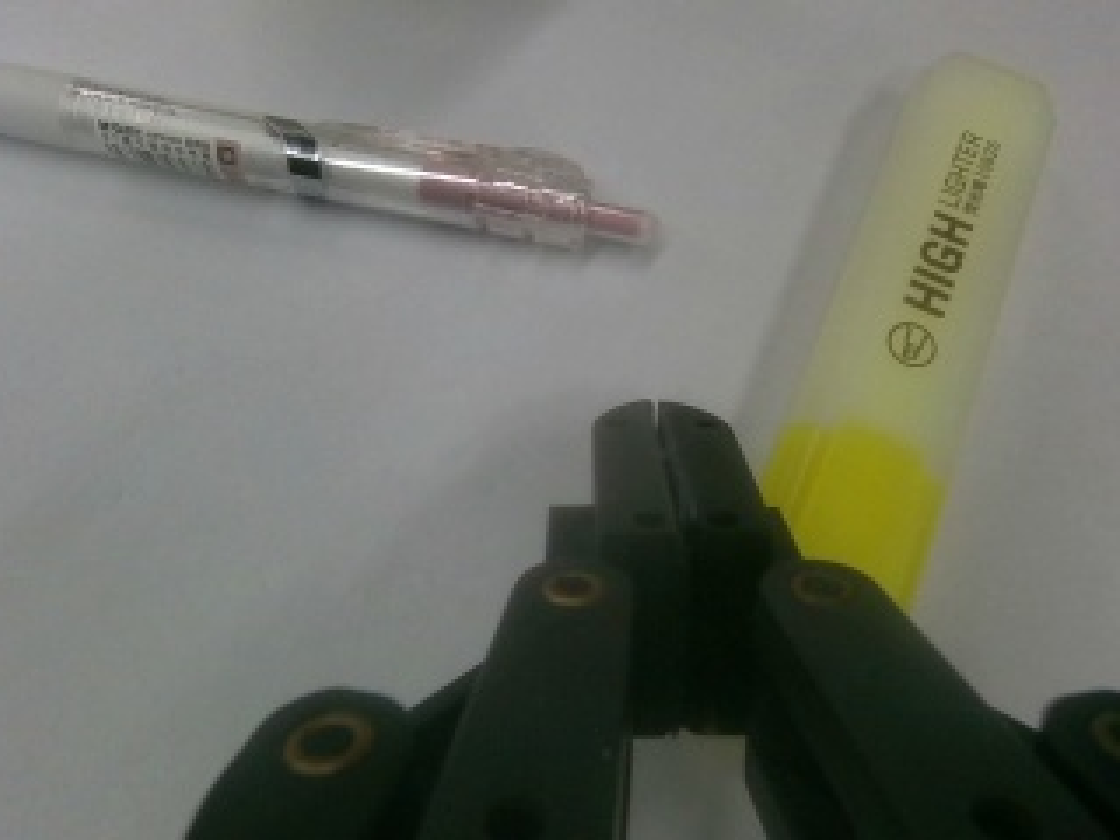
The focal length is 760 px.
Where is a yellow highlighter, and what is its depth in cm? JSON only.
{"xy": [873, 432], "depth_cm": 10.9}
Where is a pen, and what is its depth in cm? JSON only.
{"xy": [502, 190], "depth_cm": 12.2}
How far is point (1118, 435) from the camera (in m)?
0.124
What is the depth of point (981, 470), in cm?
12.0
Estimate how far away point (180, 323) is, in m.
0.119
